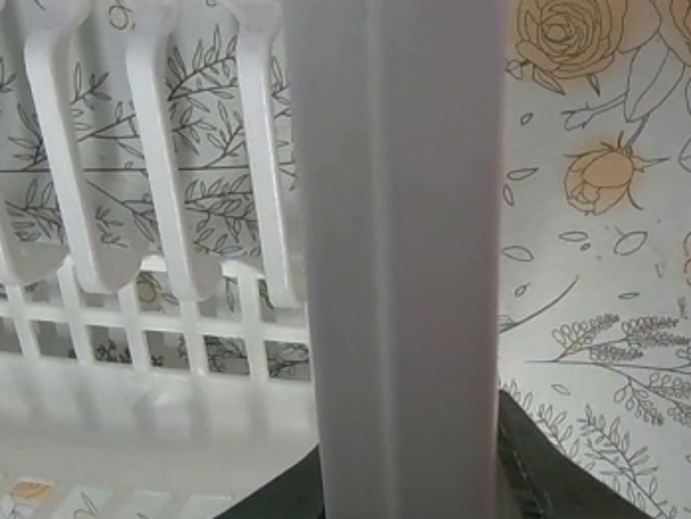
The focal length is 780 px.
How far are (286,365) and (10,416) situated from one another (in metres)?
0.120

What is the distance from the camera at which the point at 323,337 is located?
2.96 inches

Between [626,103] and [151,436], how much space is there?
0.673 ft

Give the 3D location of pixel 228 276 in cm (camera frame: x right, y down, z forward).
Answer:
(-3.6, 0.6, 25.1)

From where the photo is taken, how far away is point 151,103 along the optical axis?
221mm

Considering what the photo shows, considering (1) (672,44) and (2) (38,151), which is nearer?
(1) (672,44)

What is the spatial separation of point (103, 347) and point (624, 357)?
0.582ft

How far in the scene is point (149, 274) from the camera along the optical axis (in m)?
0.264

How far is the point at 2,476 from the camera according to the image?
0.321m

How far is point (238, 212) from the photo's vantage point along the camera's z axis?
0.234m

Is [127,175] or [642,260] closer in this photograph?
[642,260]

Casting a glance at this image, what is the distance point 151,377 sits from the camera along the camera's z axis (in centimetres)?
28.3

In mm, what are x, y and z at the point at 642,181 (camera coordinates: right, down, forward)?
(78, -21, 198)

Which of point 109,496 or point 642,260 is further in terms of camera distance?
point 109,496

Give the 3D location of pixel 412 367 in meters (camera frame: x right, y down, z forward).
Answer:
(0.007, 0.010, 0.074)

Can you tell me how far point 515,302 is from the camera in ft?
0.725

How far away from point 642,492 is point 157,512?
0.185 m

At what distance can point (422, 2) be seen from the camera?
0.210ft

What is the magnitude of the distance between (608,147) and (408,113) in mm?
146

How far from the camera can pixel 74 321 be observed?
28.0 centimetres

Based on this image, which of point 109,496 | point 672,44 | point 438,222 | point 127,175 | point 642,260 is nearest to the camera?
point 438,222

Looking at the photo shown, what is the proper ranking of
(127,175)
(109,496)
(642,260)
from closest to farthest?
(642,260)
(127,175)
(109,496)
